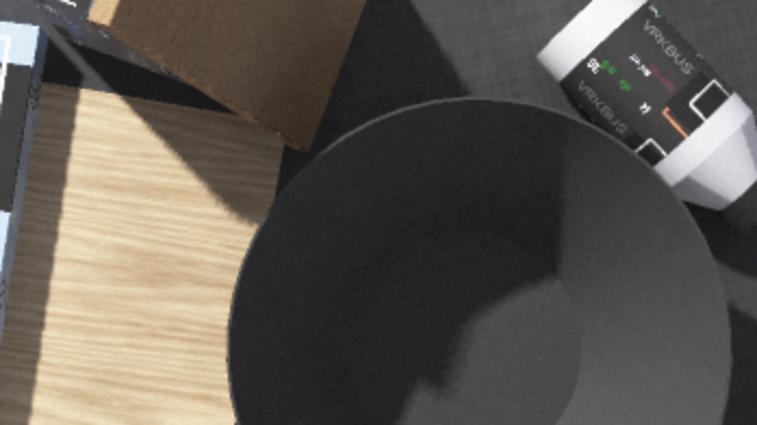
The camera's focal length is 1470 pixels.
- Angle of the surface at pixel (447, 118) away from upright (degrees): 30
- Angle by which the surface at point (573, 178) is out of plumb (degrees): 34
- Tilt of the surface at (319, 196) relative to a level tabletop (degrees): 57
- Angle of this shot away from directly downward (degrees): 6
